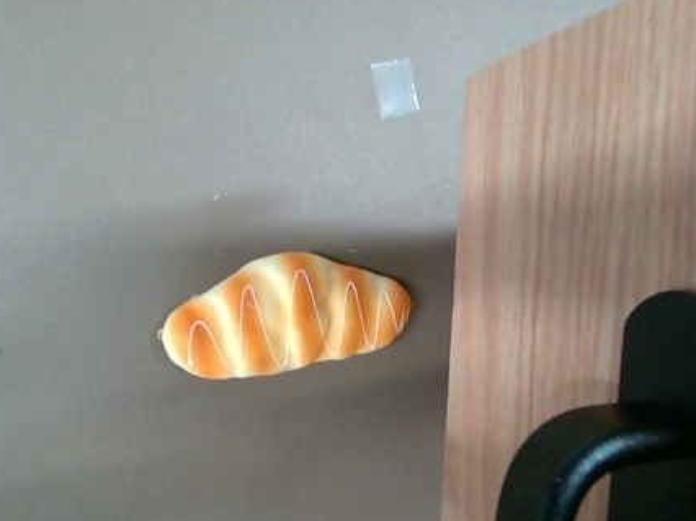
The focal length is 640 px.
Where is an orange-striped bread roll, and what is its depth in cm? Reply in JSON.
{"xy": [283, 317], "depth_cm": 32.1}
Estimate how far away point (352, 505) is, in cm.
38.7
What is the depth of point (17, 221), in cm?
31.2
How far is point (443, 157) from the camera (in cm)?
37.1
